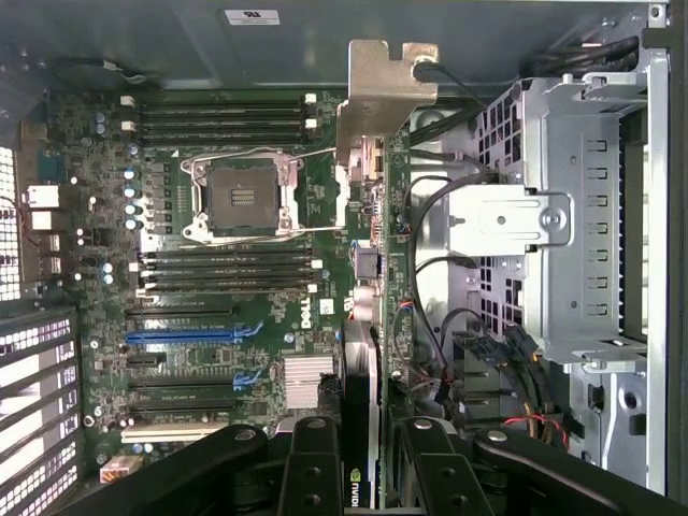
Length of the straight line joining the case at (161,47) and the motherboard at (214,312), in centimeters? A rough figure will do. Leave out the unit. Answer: 20
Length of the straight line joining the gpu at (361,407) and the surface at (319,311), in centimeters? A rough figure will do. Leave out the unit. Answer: 24
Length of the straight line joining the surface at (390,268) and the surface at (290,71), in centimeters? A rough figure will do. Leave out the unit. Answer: 18
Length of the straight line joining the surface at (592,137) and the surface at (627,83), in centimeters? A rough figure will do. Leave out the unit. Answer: 6
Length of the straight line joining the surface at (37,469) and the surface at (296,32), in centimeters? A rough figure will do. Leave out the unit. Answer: 35
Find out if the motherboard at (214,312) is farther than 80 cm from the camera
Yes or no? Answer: no
